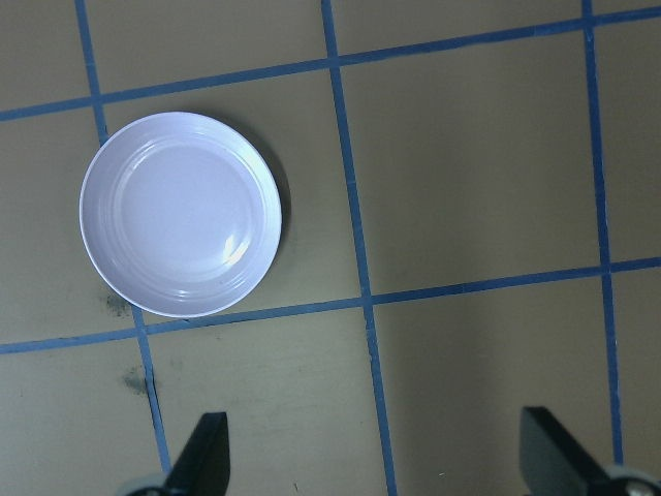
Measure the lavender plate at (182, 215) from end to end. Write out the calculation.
Physical size: about 20.0 cm
Endpoints: (106, 141), (253, 288)
Apparent size = sqrt((253 - 106)^2 + (288 - 141)^2) = 208 px
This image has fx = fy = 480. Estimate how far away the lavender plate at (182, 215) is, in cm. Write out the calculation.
Distance = focal length * physical size / apparent size = 480 * 20.0 / 208 = 46.2 cm
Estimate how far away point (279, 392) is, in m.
0.51
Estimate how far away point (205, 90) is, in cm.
47.5
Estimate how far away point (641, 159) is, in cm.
46.5
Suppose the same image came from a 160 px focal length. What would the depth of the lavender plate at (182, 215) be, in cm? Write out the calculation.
Distance = focal length * physical size / apparent size = 160 * 20.0 / 208 = 15.4 cm
